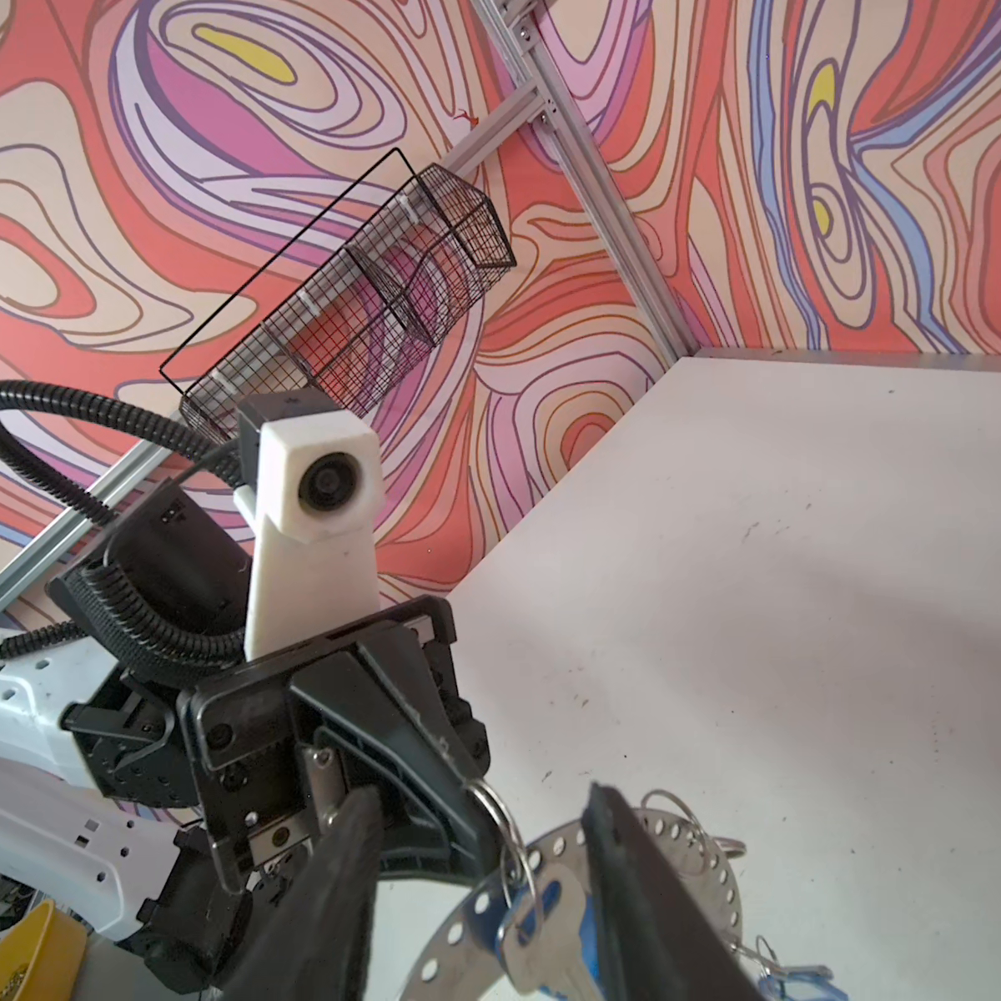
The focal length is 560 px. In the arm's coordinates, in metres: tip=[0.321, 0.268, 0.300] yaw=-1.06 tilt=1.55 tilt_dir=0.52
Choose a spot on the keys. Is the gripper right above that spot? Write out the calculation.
Keys: pixel (551, 949)
Spot straight below the gripper: below the picture
Offset right in the picture ≈ -0.015 m
Offset up in the picture ≈ 0.005 m
Picture right, in the arm's axes = (cos(yaw), sin(yaw)) = (cos(-1.06), sin(-1.06)) = (0.489, -0.872)
Picture up, in the arm's axes = (-sin(yaw), cos(yaw)) = (0.872, 0.489)
Move = offset right × picture right + offset up × picture up = -0.015 × (0.489, -0.872) + 0.005 × (0.872, 0.489) = (-0.003, 0.016) m
Target = tip + move = (0.321, 0.268) + (-0.003, 0.016) = (0.318, 0.284) m
Distance to move = √((-0.003)² + 0.016²) = 0.016 m
Lined up (within 0.02 m)? 0.016 < 0.02, so yes
